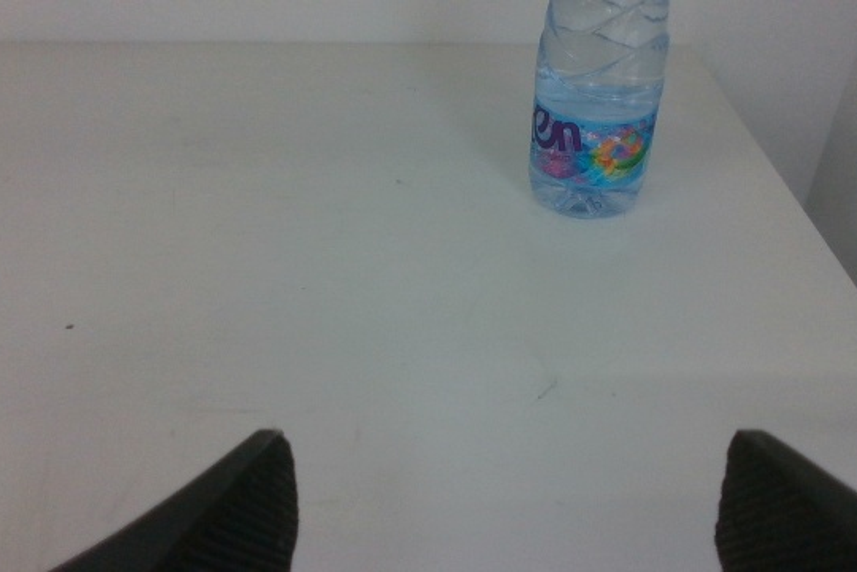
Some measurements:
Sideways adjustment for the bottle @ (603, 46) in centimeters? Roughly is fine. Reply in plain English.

Should be 5 centimeters to the right.

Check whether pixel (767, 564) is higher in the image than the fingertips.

No.

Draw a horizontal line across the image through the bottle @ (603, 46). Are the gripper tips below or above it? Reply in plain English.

In the image, the gripper tips are below the bottle @ (603, 46).

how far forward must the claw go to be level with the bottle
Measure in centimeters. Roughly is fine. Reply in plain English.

Looks like 26 centimeters.

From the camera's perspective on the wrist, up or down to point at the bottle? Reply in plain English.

It has to go up to point at the bottle.

